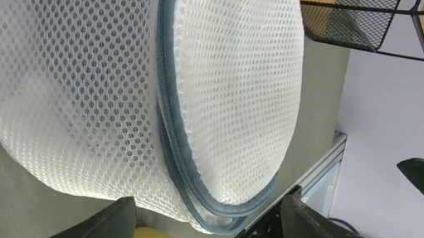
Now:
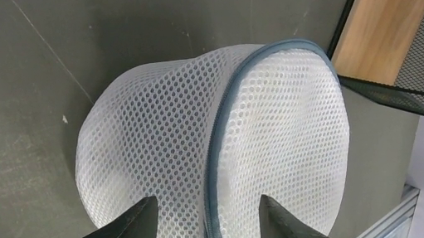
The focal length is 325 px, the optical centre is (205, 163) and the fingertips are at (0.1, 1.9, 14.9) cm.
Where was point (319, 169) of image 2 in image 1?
[277, 75]
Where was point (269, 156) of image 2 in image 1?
[227, 44]
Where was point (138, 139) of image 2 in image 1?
[59, 27]
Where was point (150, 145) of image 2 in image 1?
[77, 33]
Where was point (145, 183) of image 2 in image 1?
[75, 84]
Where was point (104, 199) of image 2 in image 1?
[20, 113]
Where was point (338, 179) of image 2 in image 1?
[294, 90]
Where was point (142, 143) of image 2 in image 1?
[65, 32]
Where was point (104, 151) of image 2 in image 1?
[14, 48]
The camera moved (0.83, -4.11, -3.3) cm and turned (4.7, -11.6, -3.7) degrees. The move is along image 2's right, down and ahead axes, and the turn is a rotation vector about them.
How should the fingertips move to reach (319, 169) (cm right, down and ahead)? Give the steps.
Match in image 1: (277, 75)
Lens distortion: small
Corrected for the turn = (277, 75) rotated by (-4.7, 11.6, 3.7) degrees = (353, 105)
Disparity in y = 105 - 169 = -64 px
Pixels from centre = 105 - 163 = -58 px
Depth = (focal length * move down - pixels from centre * move ahead) / disparity = (325 * (-4.11) - (-58) * (-3.3)) / (-64) = (-1335.75 - 191.4) / (-64) = -1527.15 / (-64) = 23.9 cm
Right of the camera = (x - centre x) * depth / focal length = (319 - 205) * 23.9 / 325 = 8.4 cm
Down from the camera = (y - centre y) * depth / focal length = (169 - 163) * 23.9 / 325 = 0.4 cm
Offset = (right, down, depth) - fingertips = (8.4, 0.4, 23.9) - (0.1, 1.9, 14.9) = (8.3, -1.5, 9.0) cm
Is that point where the fingertips would close? no
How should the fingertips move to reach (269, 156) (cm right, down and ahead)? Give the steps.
Match in image 1: (227, 44)
Lens distortion: small
Corrected for the turn = (227, 44) rotated by (-4.7, 11.6, 3.7) degrees = (300, 74)
Disparity in y = 74 - 156 = -82 px
Pixels from centre = 74 - 163 = -89 px
Depth = (focal length * move down - pixels from centre * move ahead) / disparity = (325 * (-4.11) - (-89) * (-3.3)) / (-82) = (-1335.75 - 293.7) / (-82) = -1629.45 / (-82) = 19.9 cm
Right of the camera = (x - centre x) * depth / focal length = (269 - 205) * 19.9 / 325 = 3.9 cm
Down from the camera = (y - centre y) * depth / focal length = (156 - 163) * 19.9 / 325 = -0.4 cm
Offset = (right, down, depth) - fingertips = (3.9, -0.4, 19.9) - (0.1, 1.9, 14.9) = (3.8, -2.3, 5.0) cm
Is that point where the fingertips would close? no
